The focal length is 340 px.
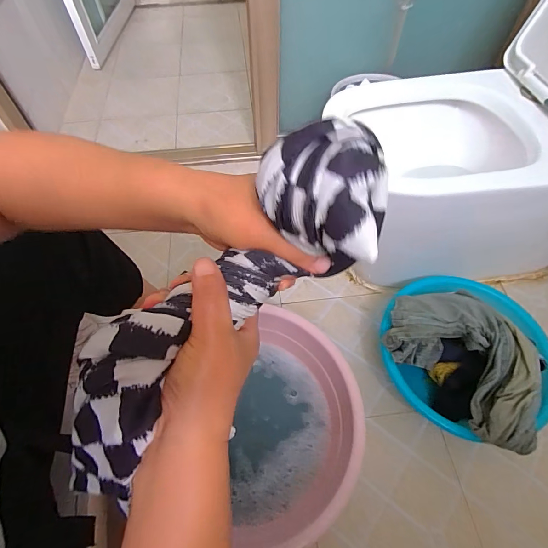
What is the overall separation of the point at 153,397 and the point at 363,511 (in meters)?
0.66

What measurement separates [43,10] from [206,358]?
1795mm

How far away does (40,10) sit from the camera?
53.08 inches

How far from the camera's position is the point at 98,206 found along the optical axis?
0.28 m

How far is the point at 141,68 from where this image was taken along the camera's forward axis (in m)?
1.61

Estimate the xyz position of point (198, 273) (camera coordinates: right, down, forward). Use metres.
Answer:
(-0.049, 0.000, 0.224)

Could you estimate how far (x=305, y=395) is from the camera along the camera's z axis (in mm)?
710

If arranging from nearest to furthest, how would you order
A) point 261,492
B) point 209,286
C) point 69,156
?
1. point 209,286
2. point 69,156
3. point 261,492

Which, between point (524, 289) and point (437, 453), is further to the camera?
point (524, 289)

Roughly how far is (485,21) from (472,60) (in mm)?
90

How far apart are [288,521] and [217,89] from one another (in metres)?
1.50

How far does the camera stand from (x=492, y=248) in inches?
31.07

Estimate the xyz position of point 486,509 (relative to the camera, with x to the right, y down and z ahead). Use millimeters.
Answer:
(417, 462, 676)

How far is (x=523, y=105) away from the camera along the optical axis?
723 mm

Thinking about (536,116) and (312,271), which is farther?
(536,116)

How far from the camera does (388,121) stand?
80.8cm

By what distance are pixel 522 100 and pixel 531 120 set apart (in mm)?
68

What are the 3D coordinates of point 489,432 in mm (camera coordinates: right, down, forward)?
(372, 274, 594)

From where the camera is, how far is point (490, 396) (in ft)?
2.05

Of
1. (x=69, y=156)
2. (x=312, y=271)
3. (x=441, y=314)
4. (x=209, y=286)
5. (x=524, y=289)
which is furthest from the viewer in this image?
(x=524, y=289)

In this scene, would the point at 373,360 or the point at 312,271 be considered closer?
the point at 312,271

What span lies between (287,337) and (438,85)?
0.66 m

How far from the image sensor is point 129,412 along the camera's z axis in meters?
0.20
